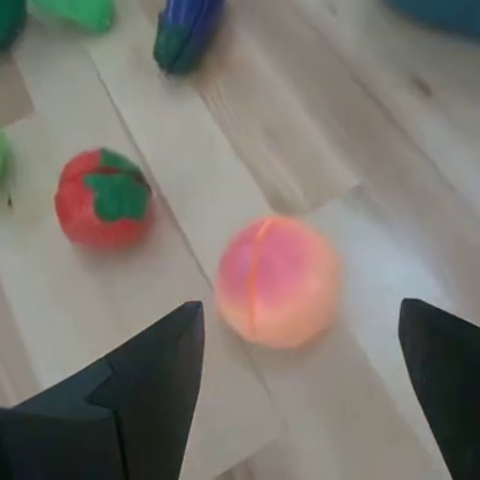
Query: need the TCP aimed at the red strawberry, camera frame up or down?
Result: up
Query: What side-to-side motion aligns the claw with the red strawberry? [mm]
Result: 80 millimeters to the left
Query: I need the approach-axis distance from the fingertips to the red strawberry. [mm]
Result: 91 millimeters
